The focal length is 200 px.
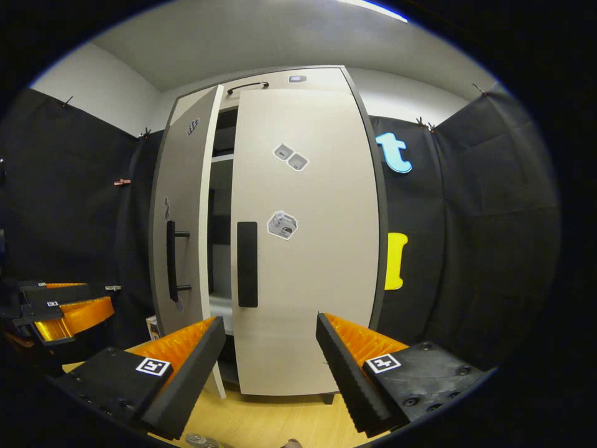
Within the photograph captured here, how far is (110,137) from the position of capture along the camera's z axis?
652mm

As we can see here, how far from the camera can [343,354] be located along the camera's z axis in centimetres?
8.2

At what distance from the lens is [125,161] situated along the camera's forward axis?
82.0 centimetres

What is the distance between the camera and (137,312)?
2.362 ft

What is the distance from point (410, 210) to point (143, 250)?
4.702 ft

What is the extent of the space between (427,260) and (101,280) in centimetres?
166.9

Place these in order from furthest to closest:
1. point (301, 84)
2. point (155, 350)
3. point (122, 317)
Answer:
point (122, 317) > point (301, 84) > point (155, 350)

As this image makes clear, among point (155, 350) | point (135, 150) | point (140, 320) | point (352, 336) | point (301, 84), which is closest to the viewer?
point (155, 350)

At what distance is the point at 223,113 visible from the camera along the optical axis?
43.3 cm

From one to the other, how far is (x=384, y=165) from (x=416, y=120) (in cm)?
58.1

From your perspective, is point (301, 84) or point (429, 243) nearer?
point (301, 84)

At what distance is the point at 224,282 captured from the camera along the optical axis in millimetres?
614

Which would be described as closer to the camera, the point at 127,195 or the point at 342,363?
the point at 342,363

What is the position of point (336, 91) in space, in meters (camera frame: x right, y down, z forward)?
(0.110, -0.365, 0.378)

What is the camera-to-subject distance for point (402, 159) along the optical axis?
0.92m

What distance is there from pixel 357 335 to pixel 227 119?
1.965 ft

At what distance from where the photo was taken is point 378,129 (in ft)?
3.20

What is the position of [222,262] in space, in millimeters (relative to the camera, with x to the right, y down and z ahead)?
(-254, 150, 623)

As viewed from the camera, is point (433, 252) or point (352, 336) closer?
point (352, 336)

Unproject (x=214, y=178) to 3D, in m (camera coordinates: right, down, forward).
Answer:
(-0.249, -0.158, 0.550)

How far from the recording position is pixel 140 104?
1.03 metres

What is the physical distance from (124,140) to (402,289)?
1907 mm

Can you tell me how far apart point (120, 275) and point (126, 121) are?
1329mm
